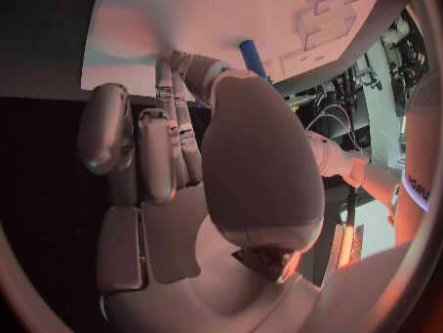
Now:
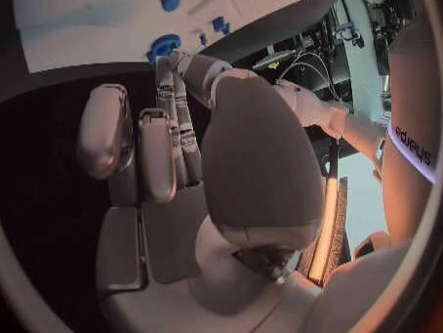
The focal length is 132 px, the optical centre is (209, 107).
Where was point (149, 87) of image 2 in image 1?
hidden
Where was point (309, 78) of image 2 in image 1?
[330, 124]
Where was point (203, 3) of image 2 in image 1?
hidden
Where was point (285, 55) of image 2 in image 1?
[305, 99]
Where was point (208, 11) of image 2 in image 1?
hidden
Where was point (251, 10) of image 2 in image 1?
[292, 71]
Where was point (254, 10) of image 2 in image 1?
[294, 71]
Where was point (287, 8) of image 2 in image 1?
[319, 67]
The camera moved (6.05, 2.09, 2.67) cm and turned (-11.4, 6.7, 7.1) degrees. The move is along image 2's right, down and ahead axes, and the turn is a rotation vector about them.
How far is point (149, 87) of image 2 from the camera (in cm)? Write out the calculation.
Same point in image 1: hidden, so can't triangulate
Depth ≈ 38.2 cm
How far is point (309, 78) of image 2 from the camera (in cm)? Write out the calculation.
Same point in image 1: (330, 124)
Lens distortion: too large to triangulate
Depth ≈ 124.7 cm
